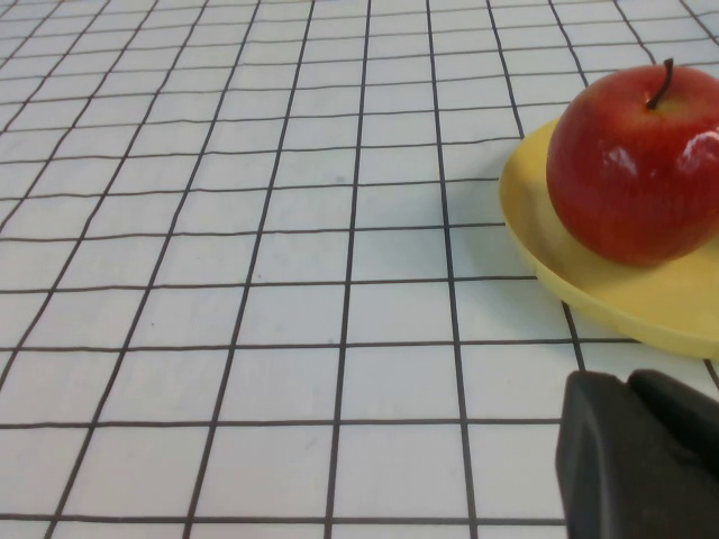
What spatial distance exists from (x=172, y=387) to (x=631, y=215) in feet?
0.653

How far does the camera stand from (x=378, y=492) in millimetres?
240

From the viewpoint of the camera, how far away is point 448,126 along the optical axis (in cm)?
41.8

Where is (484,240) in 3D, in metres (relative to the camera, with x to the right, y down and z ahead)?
(0.064, -0.019, 0.334)

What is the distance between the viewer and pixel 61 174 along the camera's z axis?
0.419 meters

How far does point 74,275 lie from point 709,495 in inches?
12.88

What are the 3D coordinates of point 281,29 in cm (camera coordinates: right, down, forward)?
(-6.0, -20.2, 55.3)

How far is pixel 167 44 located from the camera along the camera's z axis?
1.816ft

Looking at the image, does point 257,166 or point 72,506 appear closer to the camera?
point 72,506

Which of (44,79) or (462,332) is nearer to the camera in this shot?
(462,332)

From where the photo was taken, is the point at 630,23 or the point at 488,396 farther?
the point at 630,23

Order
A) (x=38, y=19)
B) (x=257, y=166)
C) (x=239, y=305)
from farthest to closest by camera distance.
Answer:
(x=38, y=19)
(x=257, y=166)
(x=239, y=305)

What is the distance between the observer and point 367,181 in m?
0.383

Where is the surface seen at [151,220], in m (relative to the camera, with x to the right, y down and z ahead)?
(-0.112, -0.032, 0.375)

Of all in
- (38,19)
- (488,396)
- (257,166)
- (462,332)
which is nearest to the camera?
(488,396)

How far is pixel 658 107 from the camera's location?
0.877ft

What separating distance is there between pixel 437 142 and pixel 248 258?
141mm

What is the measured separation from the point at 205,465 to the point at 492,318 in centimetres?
13.4

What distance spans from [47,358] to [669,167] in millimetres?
270

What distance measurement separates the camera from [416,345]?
289 mm

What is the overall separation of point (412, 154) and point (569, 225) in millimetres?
127

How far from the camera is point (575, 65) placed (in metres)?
0.458

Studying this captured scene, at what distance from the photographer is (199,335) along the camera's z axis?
30.6cm
